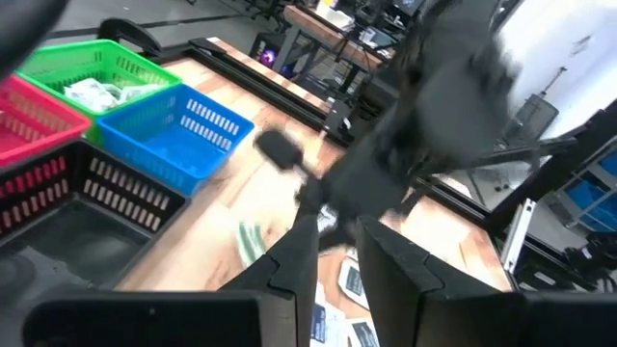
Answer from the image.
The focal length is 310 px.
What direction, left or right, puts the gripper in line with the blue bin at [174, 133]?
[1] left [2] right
1
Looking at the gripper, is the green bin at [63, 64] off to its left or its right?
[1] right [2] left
2
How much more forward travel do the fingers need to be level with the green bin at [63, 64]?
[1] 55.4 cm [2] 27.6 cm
2
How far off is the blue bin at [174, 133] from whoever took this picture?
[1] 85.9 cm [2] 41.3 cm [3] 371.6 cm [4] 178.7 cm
2
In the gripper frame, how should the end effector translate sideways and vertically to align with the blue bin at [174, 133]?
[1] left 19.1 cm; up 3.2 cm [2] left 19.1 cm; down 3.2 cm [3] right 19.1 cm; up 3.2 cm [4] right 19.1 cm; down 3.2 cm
2
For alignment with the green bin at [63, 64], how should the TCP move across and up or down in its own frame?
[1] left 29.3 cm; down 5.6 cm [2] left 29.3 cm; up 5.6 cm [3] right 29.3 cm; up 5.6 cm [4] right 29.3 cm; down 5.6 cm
2
